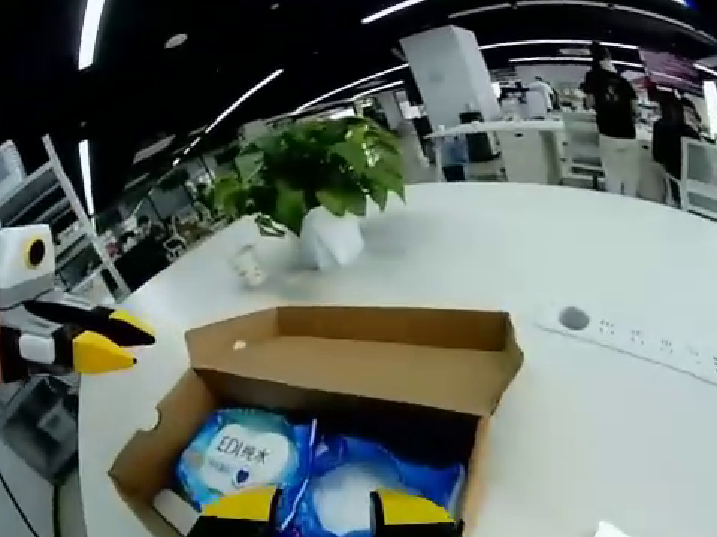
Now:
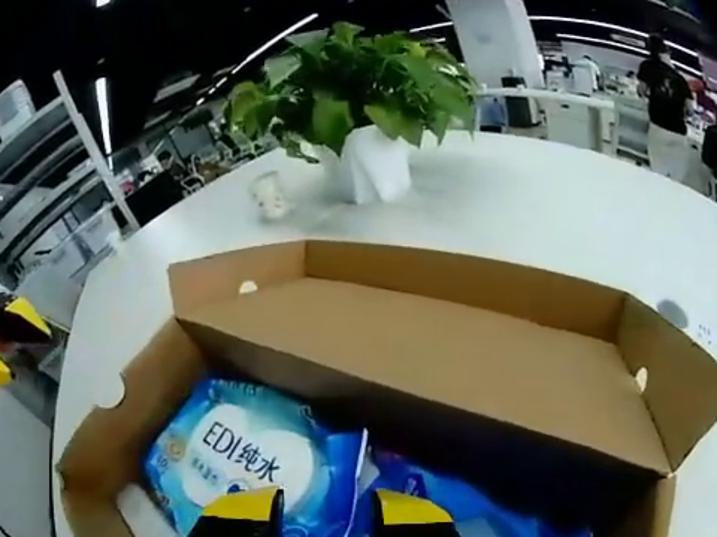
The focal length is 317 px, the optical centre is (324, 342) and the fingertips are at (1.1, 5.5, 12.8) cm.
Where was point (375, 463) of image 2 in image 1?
[324, 440]
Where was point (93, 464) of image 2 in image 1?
[137, 472]
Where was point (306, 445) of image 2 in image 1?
[285, 439]
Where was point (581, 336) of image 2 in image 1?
[474, 350]
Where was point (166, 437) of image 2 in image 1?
[189, 452]
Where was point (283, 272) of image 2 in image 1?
[263, 332]
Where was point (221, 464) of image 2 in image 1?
[231, 460]
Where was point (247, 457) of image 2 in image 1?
[248, 452]
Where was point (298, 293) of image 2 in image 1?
[276, 346]
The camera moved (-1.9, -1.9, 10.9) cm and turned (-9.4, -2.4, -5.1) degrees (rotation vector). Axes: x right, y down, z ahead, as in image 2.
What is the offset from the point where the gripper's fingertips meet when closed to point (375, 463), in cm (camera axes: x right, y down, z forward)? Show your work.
Match in image 1: (324, 440)
Lens distortion: small
With the camera's turn undone = (324, 440) rotated by (9.4, 2.4, 5.1) degrees = (331, 386)
Disparity in y = 386 - 463 = -77 px
Pixels from centre = 386 - 342 = 44 px
Depth = (focal length * move down - pixels from centre * move ahead) / disparity = (317 * (-1.9) - 44 * 10.9) / (-77) = (-602.3 - 479.6) / (-77) = -1081.9 / (-77) = 14.1 cm
Right of the camera ~ 2.4 cm
Down from the camera ~ 5.7 cm
Offset = (right, down, depth) - fingertips = (2.4, 5.7, 14.1) - (1.1, 5.5, 12.8) = (1.3, 0.2, 1.3) cm
Between the fingers? maybe
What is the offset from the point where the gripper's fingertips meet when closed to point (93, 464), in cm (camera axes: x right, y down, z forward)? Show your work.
Match in image 1: (137, 472)
Lens distortion: significant, but it mostly cancels in the depth
With the camera's turn undone = (137, 472) rotated by (9.4, 2.4, 5.1) degrees = (155, 397)
Disparity in y = 397 - 464 = -67 px
Pixels from centre = 397 - 342 = 55 px
Depth = (focal length * move down - pixels from centre * move ahead) / disparity = (317 * (-1.9) - 55 * 10.9) / (-67) = (-602.3 - 599.5) / (-67) = -1201.8 / (-67) = 17.9 cm
Right of the camera ~ -17.5 cm
Down from the camera ~ 9.2 cm
Offset = (right, down, depth) - fingertips = (-17.5, 9.2, 17.9) - (1.1, 5.5, 12.8) = (-18.6, 3.7, 5.1) cm
Between the fingers? no
